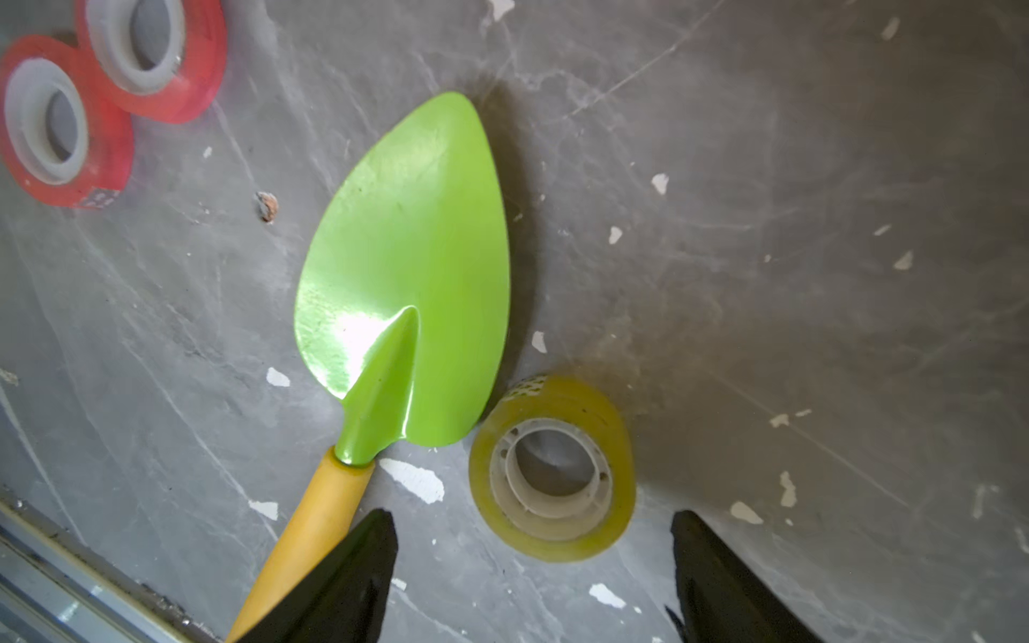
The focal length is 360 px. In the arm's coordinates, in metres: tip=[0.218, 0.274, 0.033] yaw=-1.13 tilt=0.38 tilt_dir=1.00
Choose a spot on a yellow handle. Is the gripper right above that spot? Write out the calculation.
Yellow handle: pixel (312, 529)
Going straight down, the gripper lands at: (541, 473)
Offset right in the picture ≈ -0.074 m
Offset up in the picture ≈ -0.019 m
Picture right, in the arm's axes = (cos(yaw), sin(yaw)) = (cos(-1.13), sin(-1.13)) = (0.427, -0.904)
Picture up, in the arm's axes = (-sin(yaw), cos(yaw)) = (0.904, 0.427)
Move = offset right × picture right + offset up × picture up = -0.074 × (0.427, -0.904) + (-0.019) × (0.904, 0.427) = (-0.049, 0.059) m
Target = tip + move = (0.218, 0.274) + (-0.049, 0.059) = (0.169, 0.333) m
Distance to move = √((-0.049)² + 0.059²) = 0.077 m
Lined up (within 0.02 m)? 0.077 ≥ 0.02, so no
